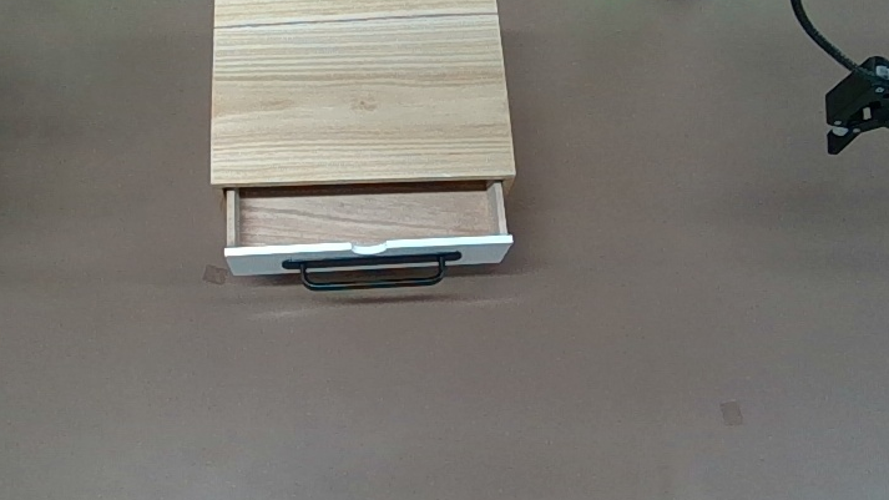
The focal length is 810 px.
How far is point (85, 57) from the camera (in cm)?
122.3
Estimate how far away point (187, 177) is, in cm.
115.9
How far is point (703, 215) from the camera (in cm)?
113.6
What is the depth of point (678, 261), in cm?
111.2
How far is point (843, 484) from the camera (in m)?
1.018
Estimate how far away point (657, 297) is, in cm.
109.8
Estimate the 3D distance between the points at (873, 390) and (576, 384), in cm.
38.3
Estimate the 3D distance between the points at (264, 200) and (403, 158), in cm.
18.4
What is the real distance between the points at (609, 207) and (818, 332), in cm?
31.5
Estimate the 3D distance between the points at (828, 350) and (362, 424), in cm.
62.3
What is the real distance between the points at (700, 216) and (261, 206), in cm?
61.6
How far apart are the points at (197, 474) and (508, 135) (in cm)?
56.4
